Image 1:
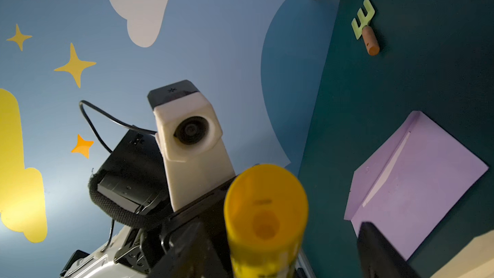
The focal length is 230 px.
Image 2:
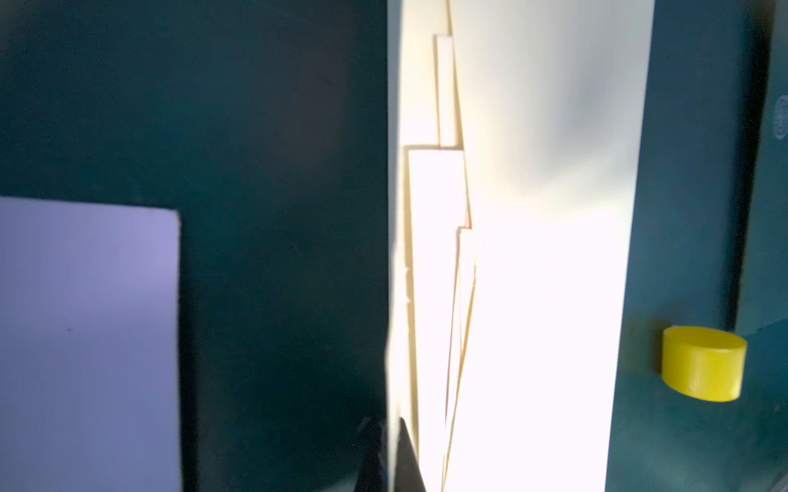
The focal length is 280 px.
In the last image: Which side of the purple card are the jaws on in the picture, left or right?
Right
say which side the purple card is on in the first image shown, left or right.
Right
